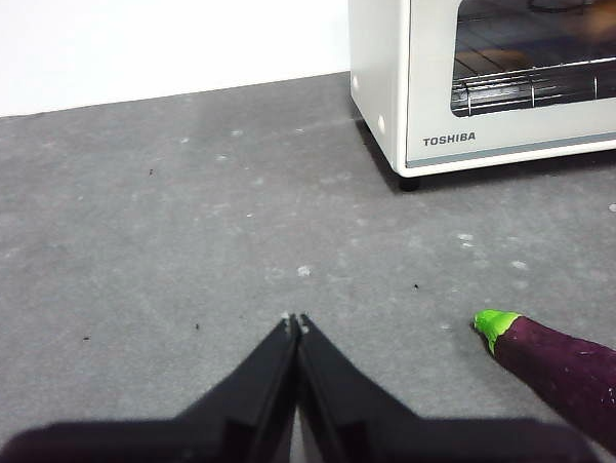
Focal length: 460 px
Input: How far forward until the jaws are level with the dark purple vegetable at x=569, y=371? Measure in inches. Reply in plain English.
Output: To be level with the dark purple vegetable at x=569, y=371, the gripper must still advance 2.9 in.
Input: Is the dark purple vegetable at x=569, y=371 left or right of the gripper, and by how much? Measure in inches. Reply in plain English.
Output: Relative to the jaws, the side-to-side position of the dark purple vegetable at x=569, y=371 is 4.9 in right.
